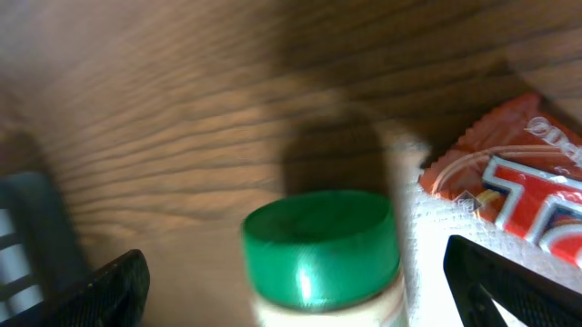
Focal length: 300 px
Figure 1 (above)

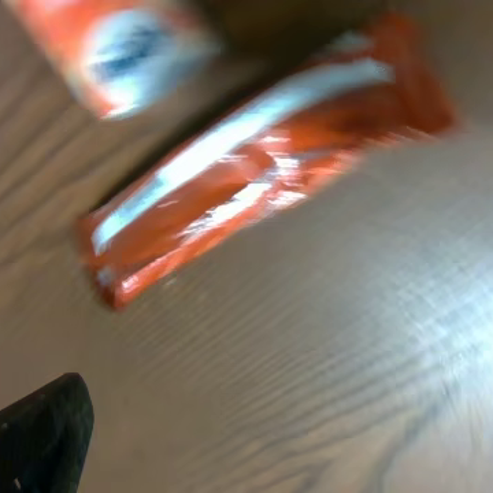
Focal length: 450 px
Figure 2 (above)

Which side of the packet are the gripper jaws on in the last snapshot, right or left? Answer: Right
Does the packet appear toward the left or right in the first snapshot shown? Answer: Right
